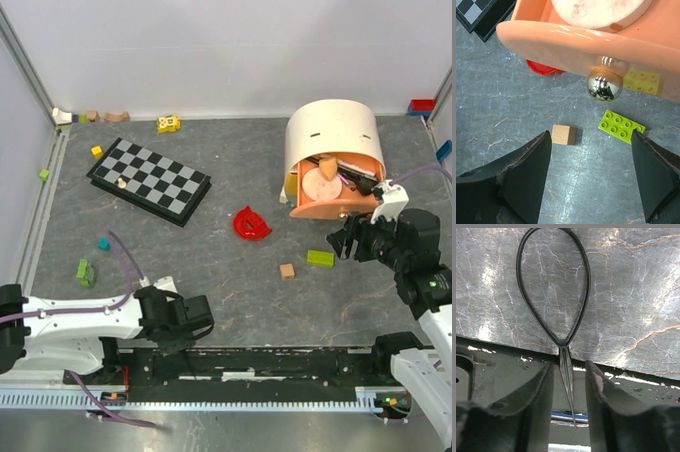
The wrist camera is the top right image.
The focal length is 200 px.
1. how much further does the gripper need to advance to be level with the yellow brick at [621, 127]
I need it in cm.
around 9cm
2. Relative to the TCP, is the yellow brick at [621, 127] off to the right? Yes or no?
yes
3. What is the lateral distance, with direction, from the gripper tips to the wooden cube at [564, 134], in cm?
left 4cm
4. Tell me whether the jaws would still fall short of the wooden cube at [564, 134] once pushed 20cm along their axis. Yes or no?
no
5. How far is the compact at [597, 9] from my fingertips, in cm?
around 9cm
